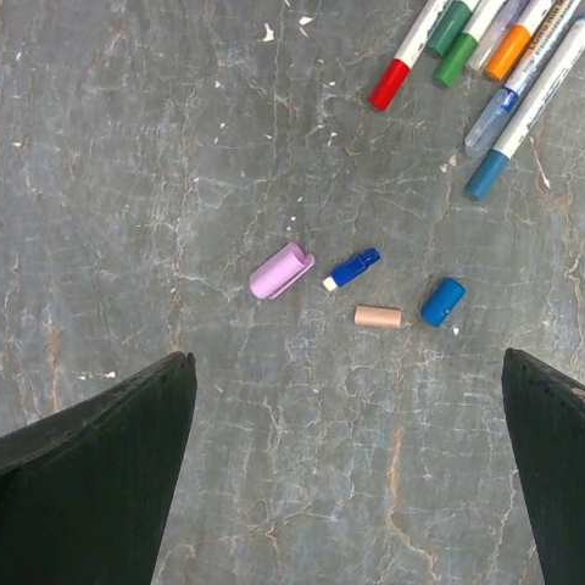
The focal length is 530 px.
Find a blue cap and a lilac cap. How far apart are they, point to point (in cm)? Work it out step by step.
Blue cap: pixel (479, 185), depth ≈ 32.7 cm
Lilac cap: pixel (289, 265), depth ≈ 33.9 cm
Difference across the image ≈ 12.9 cm
Depth difference = 33.9 - 32.7 = 1.2 cm
Straight-line distance = √(difference across the image² + depth difference²) = √(12.9² + 1.2²) = 13.0 cm
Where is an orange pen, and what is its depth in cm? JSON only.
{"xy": [514, 43], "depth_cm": 30.7}
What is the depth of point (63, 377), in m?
0.400
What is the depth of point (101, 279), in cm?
38.1
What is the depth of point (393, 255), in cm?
34.9
